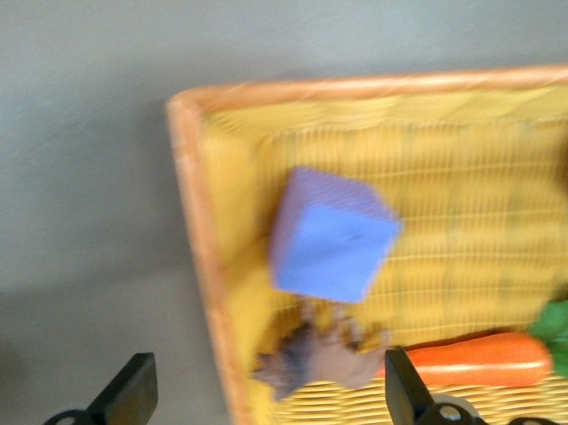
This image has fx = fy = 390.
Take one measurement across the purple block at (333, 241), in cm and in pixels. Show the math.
True size ~ 8.4 cm
Edge pixels: (318, 298), (351, 179)
Apparent size = sqrt((351 - 318)**2 + (298 - 179)**2) = 123 px
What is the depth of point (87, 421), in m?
0.10
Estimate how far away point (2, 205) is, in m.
0.28
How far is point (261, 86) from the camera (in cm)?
19.3
